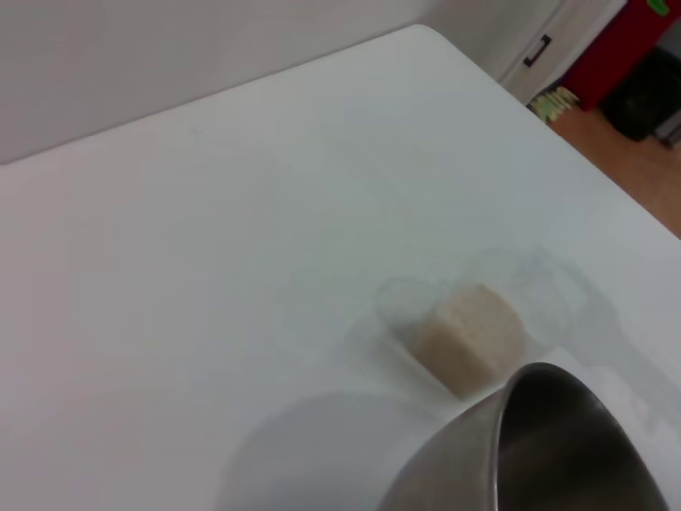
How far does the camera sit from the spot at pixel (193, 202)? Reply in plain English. The depth of the spot at pixel (193, 202) is 0.413 meters.
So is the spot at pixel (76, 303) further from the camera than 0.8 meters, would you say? nope
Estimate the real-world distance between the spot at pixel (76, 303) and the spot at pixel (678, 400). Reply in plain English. Taking depth into account, the spot at pixel (76, 303) and the spot at pixel (678, 400) are 0.448 meters apart.
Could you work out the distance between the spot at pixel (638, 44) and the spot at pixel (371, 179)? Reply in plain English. The actual distance between the spot at pixel (638, 44) and the spot at pixel (371, 179) is close to 2.473 meters.
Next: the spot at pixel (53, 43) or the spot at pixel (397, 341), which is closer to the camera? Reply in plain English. Between the spot at pixel (53, 43) and the spot at pixel (397, 341), the one more in the foreground is the spot at pixel (53, 43).
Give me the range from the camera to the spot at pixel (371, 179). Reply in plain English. The depth of the spot at pixel (371, 179) is 0.514 meters.
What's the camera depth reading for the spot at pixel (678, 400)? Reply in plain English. Looking through the camera, the spot at pixel (678, 400) is about 0.512 meters away.
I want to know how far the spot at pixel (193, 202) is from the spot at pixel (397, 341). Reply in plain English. The distance from the spot at pixel (193, 202) to the spot at pixel (397, 341) is 0.158 meters.
